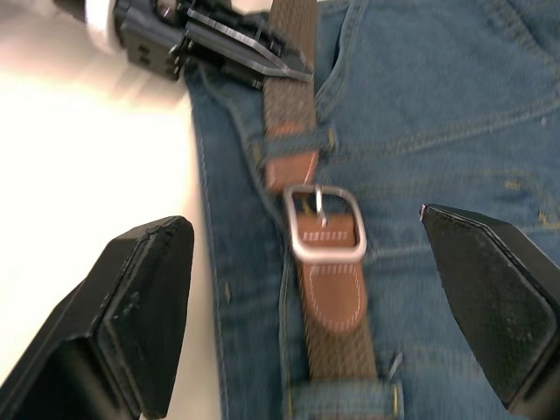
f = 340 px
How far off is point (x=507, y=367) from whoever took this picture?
roughly 67 mm
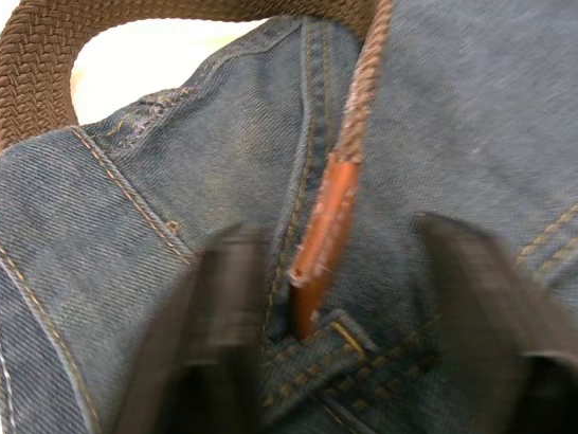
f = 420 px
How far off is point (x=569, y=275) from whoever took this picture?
roughly 92 mm
